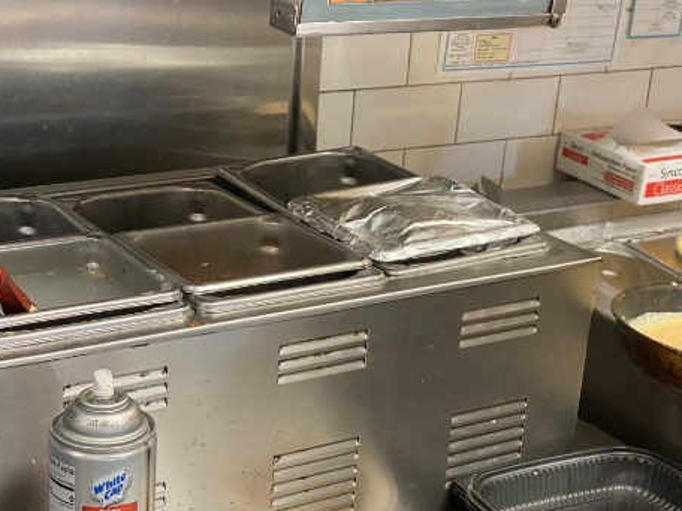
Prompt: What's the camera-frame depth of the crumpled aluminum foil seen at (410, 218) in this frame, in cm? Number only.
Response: 151.2

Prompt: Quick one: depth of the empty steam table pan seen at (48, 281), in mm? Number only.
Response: 1433

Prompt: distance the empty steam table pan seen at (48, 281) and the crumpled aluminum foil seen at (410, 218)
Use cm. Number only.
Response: 29.0

